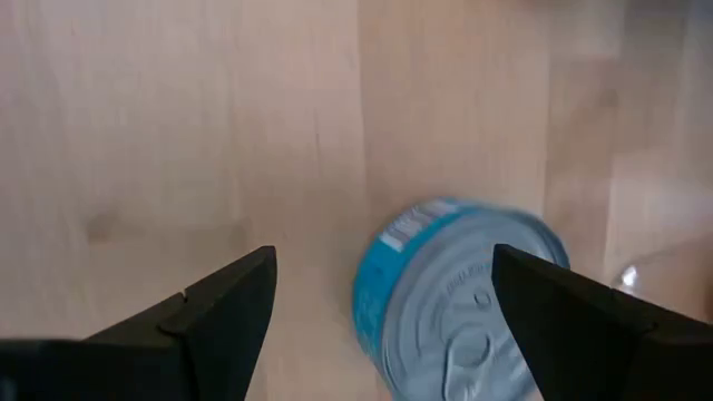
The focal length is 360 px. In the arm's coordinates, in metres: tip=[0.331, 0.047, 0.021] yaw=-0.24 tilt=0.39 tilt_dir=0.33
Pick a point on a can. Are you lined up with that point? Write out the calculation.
Can: pixel (437, 341)
Going straight down, the gripper lands at: (352, 233)
Offset right in the picture ≈ 0.023 m
Offset up in the picture ≈ -0.036 m
Picture right, in the arm's axes = (cos(yaw), sin(yaw)) = (cos(-0.24), sin(-0.24)) = (0.971, -0.238)
Picture up, in the arm's axes = (-sin(yaw), cos(yaw)) = (0.238, 0.971)
Move = offset right · picture right + offset up · picture up = 0.023 · (0.971, -0.238) + (-0.036) · (0.238, 0.971) = (0.014, -0.040) m
New position = tip + move = (0.331, 0.047) + (0.014, -0.040) = (0.345, 0.007) m
Length of the move = √(0.014² + (-0.040)²) = 0.042 m
Lined up (within 0.02 m)? 0.042 ≥ 0.02, so no
